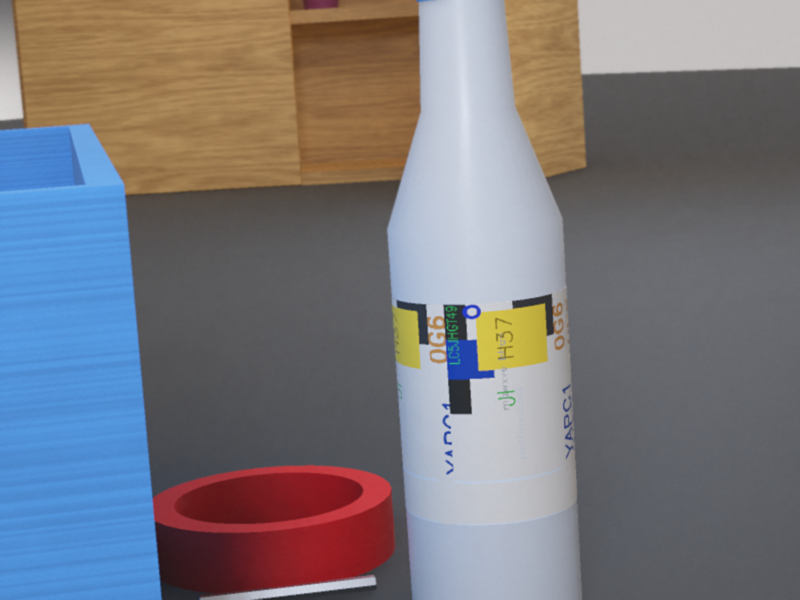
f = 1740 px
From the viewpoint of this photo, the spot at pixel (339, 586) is 65 cm away.
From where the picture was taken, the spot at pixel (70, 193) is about 45 cm away.
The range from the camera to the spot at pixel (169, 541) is 67 cm.
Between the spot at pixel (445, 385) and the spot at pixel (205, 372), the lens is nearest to the spot at pixel (445, 385).
